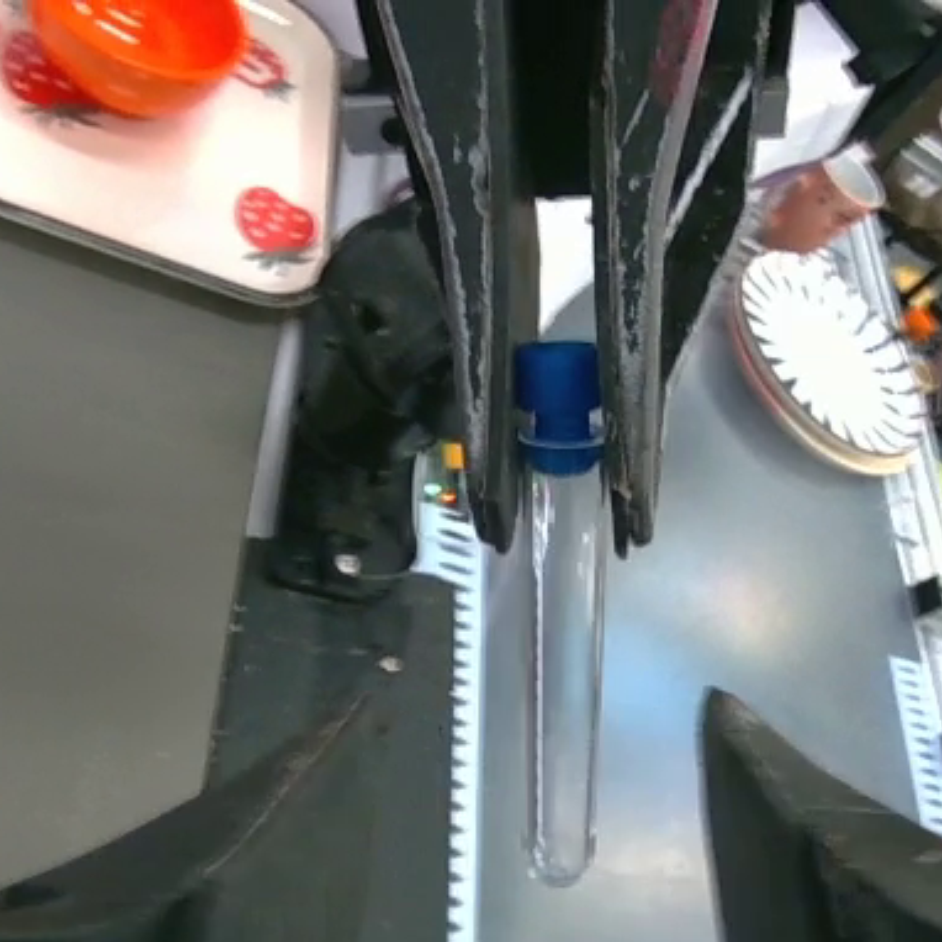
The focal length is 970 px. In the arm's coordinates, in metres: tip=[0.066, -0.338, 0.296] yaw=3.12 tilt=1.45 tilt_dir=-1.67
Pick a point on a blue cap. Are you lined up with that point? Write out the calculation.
Blue cap: at (563, 408)
Spot straight below the gripper: (534, 717)
Gap right in the image ~ -0.018 m, ignoring height (the point only appears right of the landing spot because of the viewpoint)
Gap up in the image ~ 0.023 m
Image right, in the arm's axes = (cos(yaw), sin(yaw)) = (cos(3.12), sin(3.12)) = (-1.000, 0.022)
Image up, in the arm's axes = (-sin(yaw), cos(yaw)) = (-0.022, -1.000)
Move = gap right * image right + gap up * image up = -0.018 * (-1.000, 0.022) + 0.023 * (-0.022, -1.000) = (0.017, -0.023) m
Target = tip + move = (0.066, -0.338) + (0.017, -0.023) = (0.083, -0.361) m
Distance to move = sqrt(0.017**2 + (-0.023)**2) = 0.029 m
Lined up (within 0.02 m)? 0.029 >= 0.02, so no
